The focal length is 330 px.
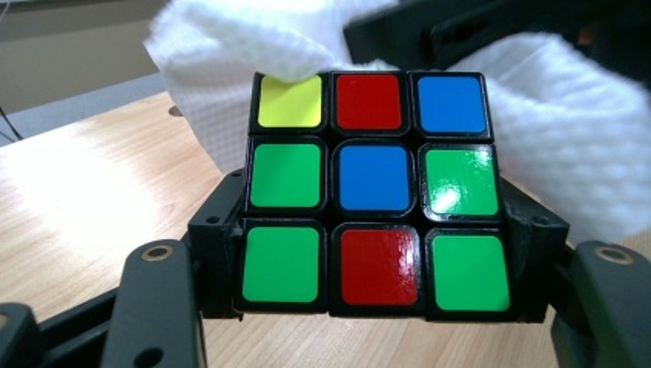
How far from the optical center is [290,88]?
0.286 ft

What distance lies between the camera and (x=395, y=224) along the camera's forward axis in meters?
0.08

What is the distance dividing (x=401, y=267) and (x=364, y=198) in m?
0.02

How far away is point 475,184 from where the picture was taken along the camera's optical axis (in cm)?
8.0

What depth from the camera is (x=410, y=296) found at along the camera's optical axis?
0.238ft

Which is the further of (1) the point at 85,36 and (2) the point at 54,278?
(1) the point at 85,36

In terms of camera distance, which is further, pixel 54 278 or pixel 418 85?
pixel 54 278

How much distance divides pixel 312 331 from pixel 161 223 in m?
0.15

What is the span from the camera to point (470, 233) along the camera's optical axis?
0.250 ft

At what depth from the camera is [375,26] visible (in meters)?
0.09

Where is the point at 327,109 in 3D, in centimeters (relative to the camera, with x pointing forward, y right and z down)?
(8.5, 0.1, -1.9)

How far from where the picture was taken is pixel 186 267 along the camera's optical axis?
0.07 meters

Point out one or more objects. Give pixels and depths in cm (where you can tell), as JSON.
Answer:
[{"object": "white cloth", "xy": [231, 46]}, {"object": "colour puzzle cube", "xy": [372, 190], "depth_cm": 8.0}]

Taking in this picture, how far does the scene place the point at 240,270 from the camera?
76mm

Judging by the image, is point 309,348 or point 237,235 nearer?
point 237,235

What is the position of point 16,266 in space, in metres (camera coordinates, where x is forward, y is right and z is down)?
(0.234, -0.219, 0.058)

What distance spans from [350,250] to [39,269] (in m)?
0.26

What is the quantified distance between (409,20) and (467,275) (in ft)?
0.21
